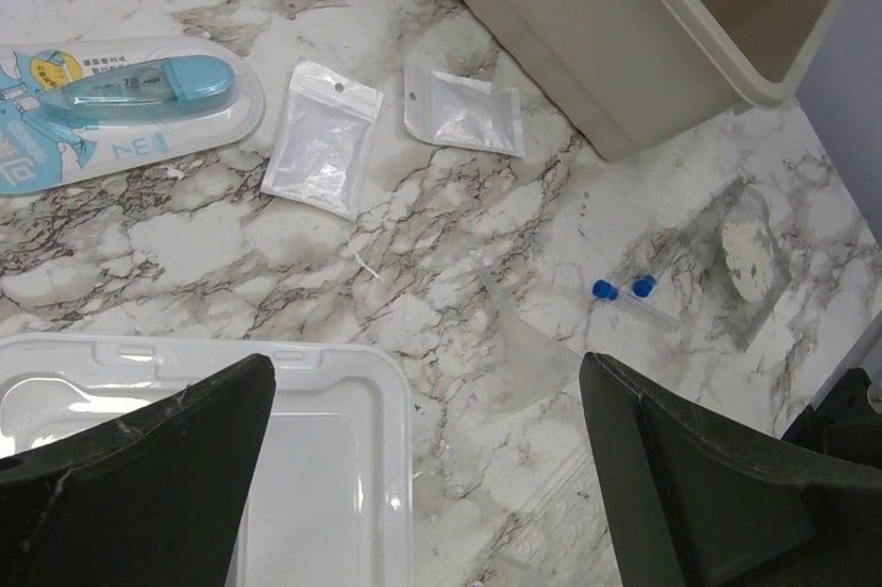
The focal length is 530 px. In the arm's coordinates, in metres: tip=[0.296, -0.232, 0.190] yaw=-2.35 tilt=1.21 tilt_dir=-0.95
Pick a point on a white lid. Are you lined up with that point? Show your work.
White lid: at (47, 384)
Going straight down, the gripper lands at: (316, 414)
Error right in the picture ≈ -0.124 m
Error up in the picture ≈ 0.009 m
Picture right, in the arm's axes = (cos(yaw), sin(yaw)) = (cos(-2.35), sin(-2.35)) = (-0.703, -0.711)
Picture up, in the arm's axes = (-sin(yaw), cos(yaw)) = (0.711, -0.703)
Move = error right × picture right + error up × picture up = -0.124 × (-0.703, -0.711) + 0.009 × (0.711, -0.703) = (0.094, 0.082) m
Target = tip + move = (0.296, -0.232) + (0.094, 0.082) = (0.390, -0.150) m
Distance to move = √(0.094² + 0.082²) = 0.125 m
Lined up (within 0.02 m)? 0.125 ≥ 0.02, so no
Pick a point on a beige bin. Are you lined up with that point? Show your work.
Beige bin: at (643, 65)
Going straight down, the gripper lands at: (316, 414)
Error right in the picture ≈ 0.182 m
Error up in the picture ≈ 0.229 m
Picture right, in the arm's axes = (cos(yaw), sin(yaw)) = (cos(-2.35), sin(-2.35)) = (-0.703, -0.711)
Picture up, in the arm's axes = (-sin(yaw), cos(yaw)) = (0.711, -0.703)
Move = error right × picture right + error up × picture up = 0.182 × (-0.703, -0.711) + 0.229 × (0.711, -0.703) = (0.035, -0.290) m
Target = tip + move = (0.296, -0.232) + (0.035, -0.290) = (0.331, -0.522) m
Distance to move = √(0.035² + (-0.290)²) = 0.292 m
Lined up (within 0.02 m)? 0.292 ≥ 0.02, so no
